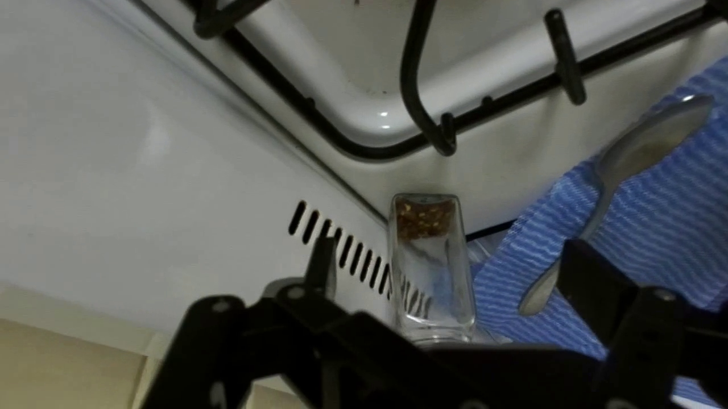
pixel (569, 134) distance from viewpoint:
216 millimeters
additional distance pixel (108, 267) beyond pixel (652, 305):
40 millimeters
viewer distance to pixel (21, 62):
132 millimeters
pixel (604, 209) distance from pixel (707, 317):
137 millimeters
